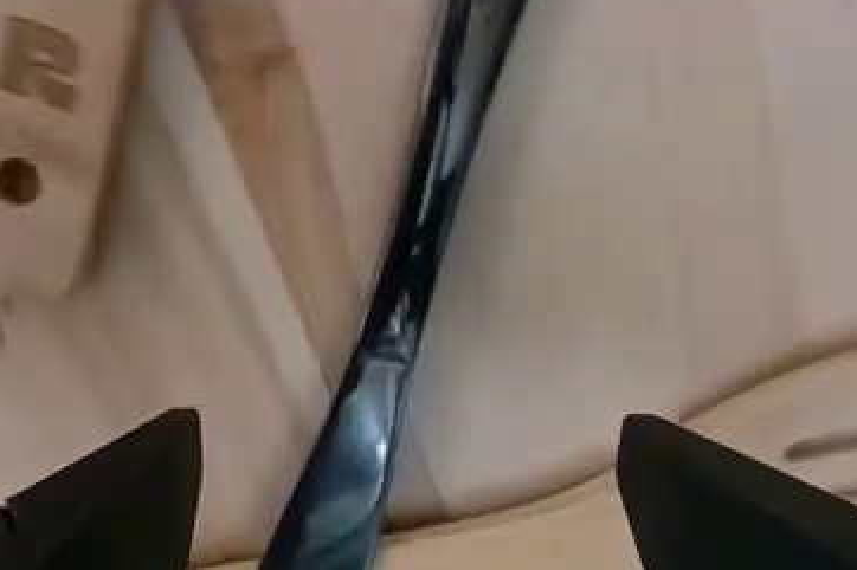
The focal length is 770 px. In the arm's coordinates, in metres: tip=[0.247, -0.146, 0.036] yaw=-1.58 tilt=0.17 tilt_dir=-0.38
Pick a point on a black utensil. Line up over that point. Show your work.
Black utensil: at (387, 346)
Where the gripper would land: (388, 398)
Error right in the image ≈ 0.000 m
Error up in the image ≈ 0.010 m
Image right, in the arm's axes = (cos(yaw), sin(yaw)) = (cos(-1.58), sin(-1.58)) = (-0.009, -1.000)
Image up, in the arm's axes = (-sin(yaw), cos(yaw)) = (1.000, -0.009)
Move = error right · image right + error up · image up = 0.000 · (-0.009, -1.000) + 0.010 · (1.000, -0.009) = (0.010, 0.000) m
New position = tip + move = (0.247, -0.146) + (0.010, 0.000) = (0.257, -0.146) m
Distance to move = √(0.010² + 0.000²) = 0.010 m
Lined up to begin with (within 0.02 m)? 0.010 < 0.02, so yes
